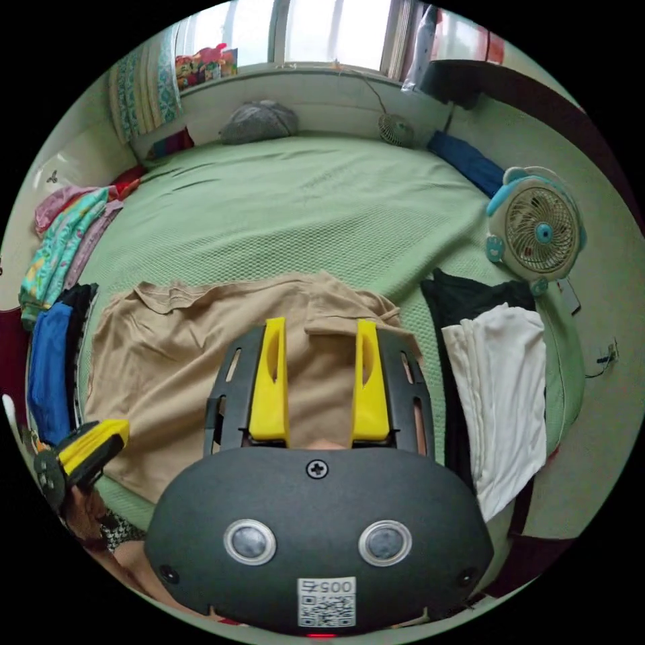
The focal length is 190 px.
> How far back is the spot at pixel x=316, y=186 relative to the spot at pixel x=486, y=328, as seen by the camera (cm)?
Around 21.1 cm
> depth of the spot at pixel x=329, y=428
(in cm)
Around 18.9 cm
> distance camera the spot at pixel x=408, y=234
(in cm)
Around 32.2 cm
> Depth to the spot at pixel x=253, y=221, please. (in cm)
Around 31.5 cm
